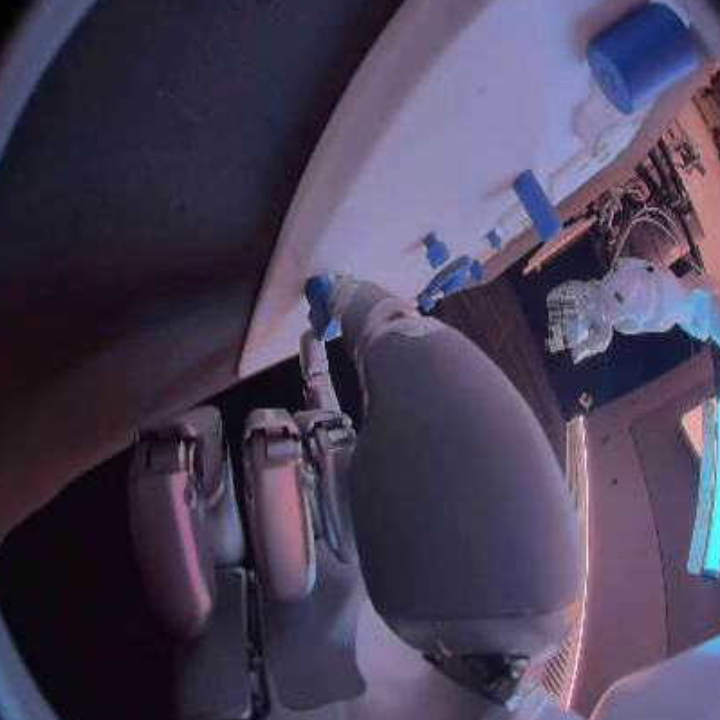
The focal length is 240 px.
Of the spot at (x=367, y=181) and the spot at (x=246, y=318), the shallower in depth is the spot at (x=367, y=181).
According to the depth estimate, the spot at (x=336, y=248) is 95 mm from the camera.
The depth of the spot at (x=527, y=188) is 112 mm.
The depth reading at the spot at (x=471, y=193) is 111 mm.
